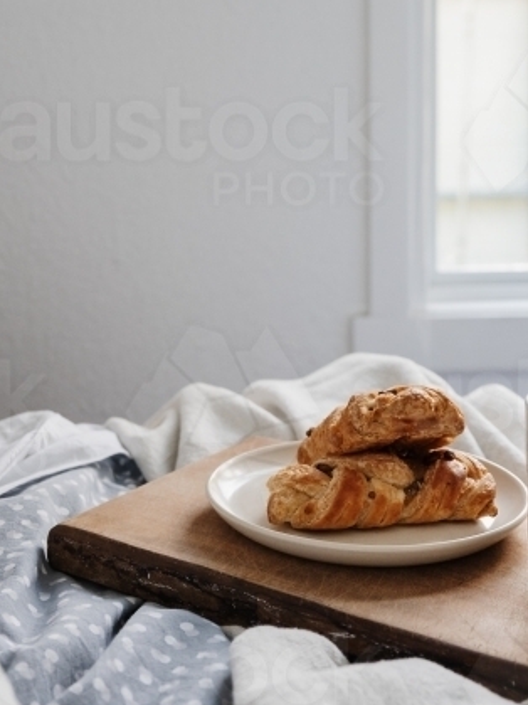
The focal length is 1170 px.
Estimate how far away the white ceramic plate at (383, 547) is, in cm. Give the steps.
Edges: (206, 493), (525, 519)
True size ≈ 22.1 cm
Size in pixels = √((525 − 206)² + (519 − 493)²) = 320 px
Distance = focal length × true size ÷ size in pixels = 1170 × 22.1 ÷ 320 = 80.8 cm
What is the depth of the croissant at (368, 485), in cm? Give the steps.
Edges: (268, 499), (494, 479)
True size ≈ 15.8 cm
Size in pixels = √((494 − 268)² + (499 − 479)²) = 227 px
Distance = focal length × true size ÷ size in pixels = 1170 × 15.8 ÷ 227 = 81.4 cm
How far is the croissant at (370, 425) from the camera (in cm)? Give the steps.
Edges: (299, 444), (464, 425)
True size ≈ 11.4 cm
Size in pixels = √((464 − 299)² + (444 − 425)²) = 166 px
Distance = focal length × true size ÷ size in pixels = 1170 × 11.4 ÷ 166 = 80.3 cm
